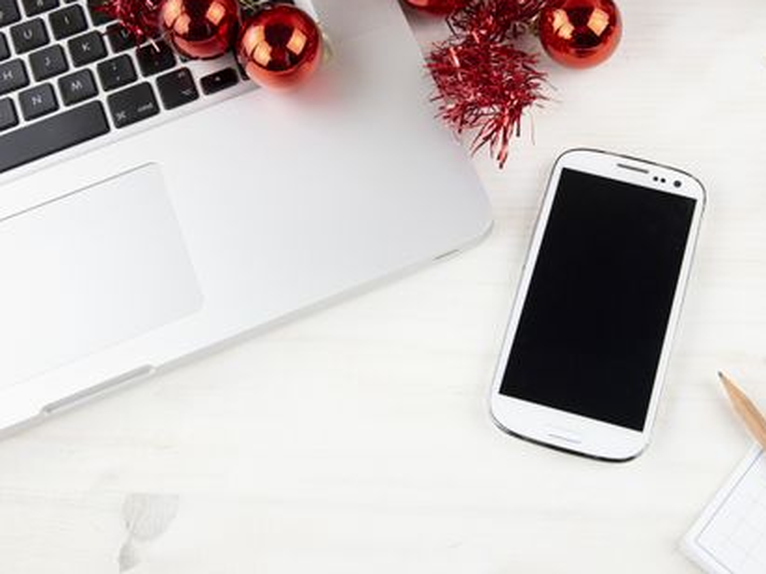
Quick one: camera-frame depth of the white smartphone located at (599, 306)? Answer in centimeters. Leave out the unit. 62.2
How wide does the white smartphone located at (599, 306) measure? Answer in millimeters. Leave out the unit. 70
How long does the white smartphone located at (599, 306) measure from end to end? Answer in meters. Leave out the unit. 0.131
